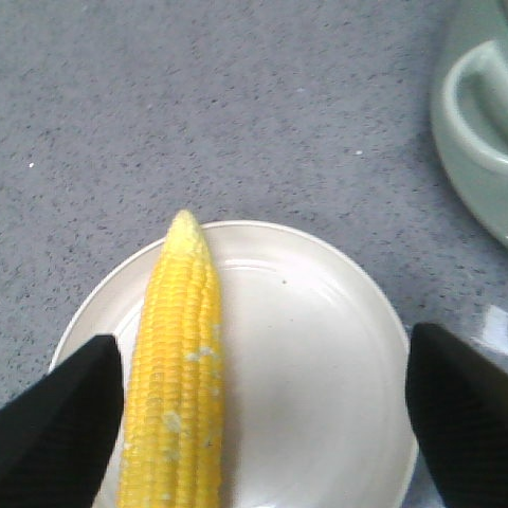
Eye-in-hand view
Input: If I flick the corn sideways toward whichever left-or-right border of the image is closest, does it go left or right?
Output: left
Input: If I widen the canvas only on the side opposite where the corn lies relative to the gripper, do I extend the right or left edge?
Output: right
